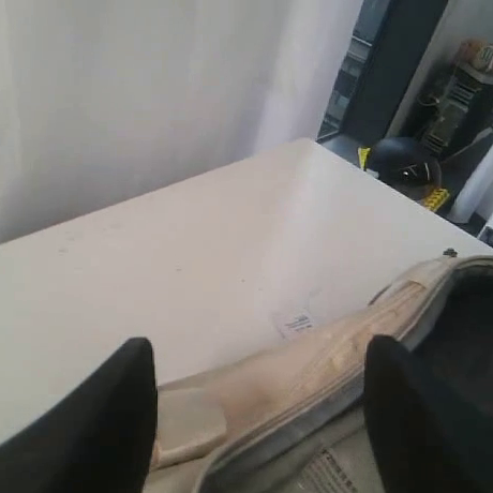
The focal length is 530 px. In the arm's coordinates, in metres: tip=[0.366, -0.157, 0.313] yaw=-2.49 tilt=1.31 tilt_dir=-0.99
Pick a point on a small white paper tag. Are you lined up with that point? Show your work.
Small white paper tag: pixel (294, 323)
Going straight down, the gripper lands: below the picture
Error right in the picture ≈ 0.113 m
Error up in the picture ≈ 0.315 m
Picture right, in the arm's axes = (cos(yaw), sin(yaw)) = (cos(-2.49), sin(-2.49)) = (-0.795, -0.606)
Picture up, in the arm's axes = (-sin(yaw), cos(yaw)) = (0.606, -0.795)
Move = error right × picture right + error up × picture up = 0.113 × (-0.795, -0.606) + 0.315 × (0.606, -0.795) = (0.101, -0.319) m
New position = tip + move = (0.366, -0.157) + (0.101, -0.319) = (0.467, -0.476) m
Distance to move = √(0.101² + (-0.319)²) = 0.335 m
Lined up (within 0.02 m)? 0.335 ≥ 0.02, so no
